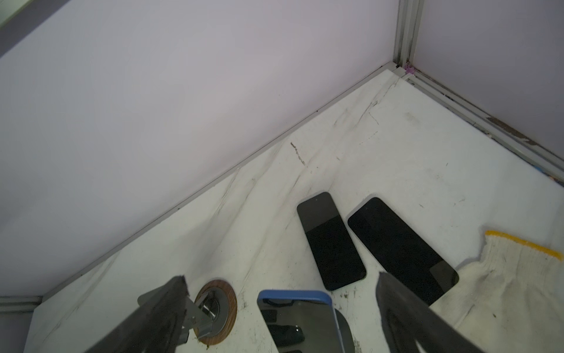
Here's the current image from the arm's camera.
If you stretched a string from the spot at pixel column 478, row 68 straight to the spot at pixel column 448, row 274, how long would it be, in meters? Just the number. 0.348
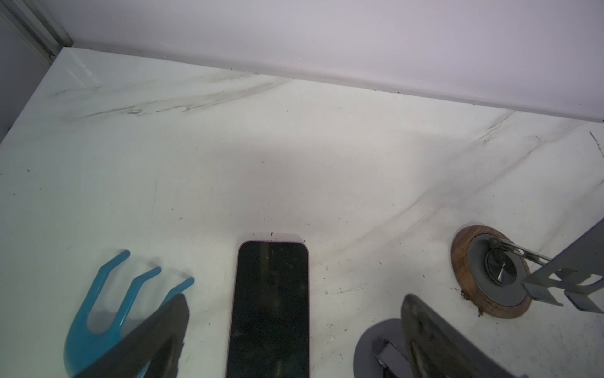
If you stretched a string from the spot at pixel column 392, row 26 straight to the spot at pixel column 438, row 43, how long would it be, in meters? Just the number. 0.076
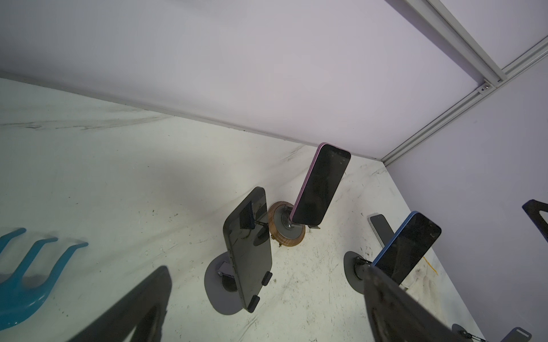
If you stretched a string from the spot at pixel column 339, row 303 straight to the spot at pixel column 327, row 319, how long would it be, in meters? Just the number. 0.044
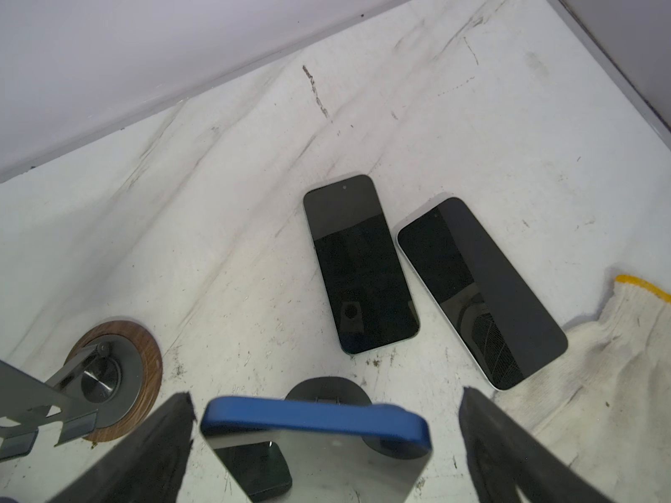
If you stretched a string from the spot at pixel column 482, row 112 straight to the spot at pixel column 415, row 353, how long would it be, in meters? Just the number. 0.235
